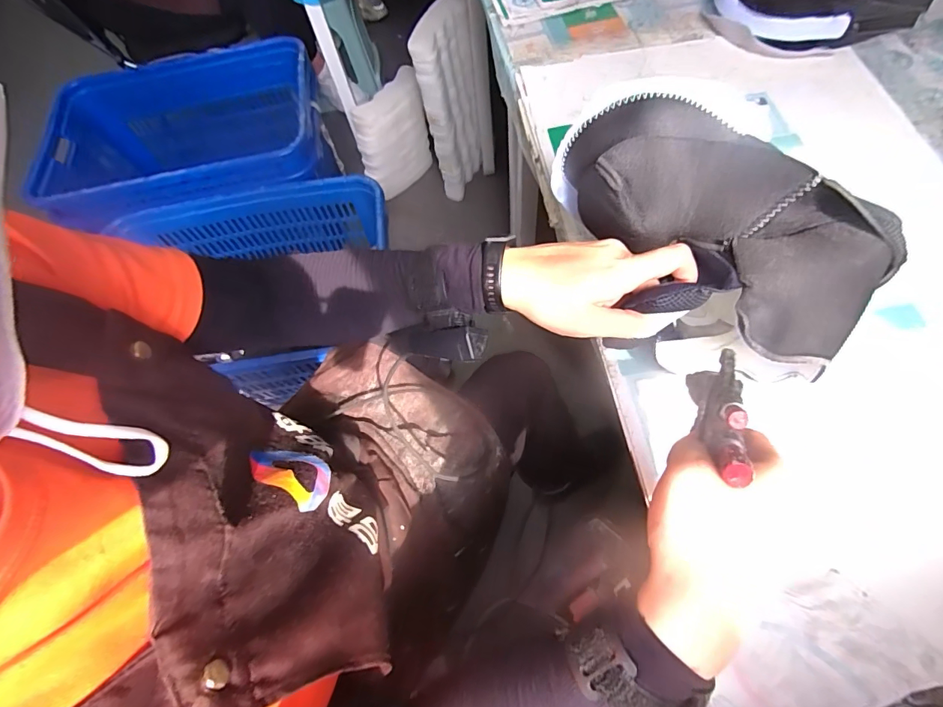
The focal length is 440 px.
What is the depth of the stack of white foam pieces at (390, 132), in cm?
151.1
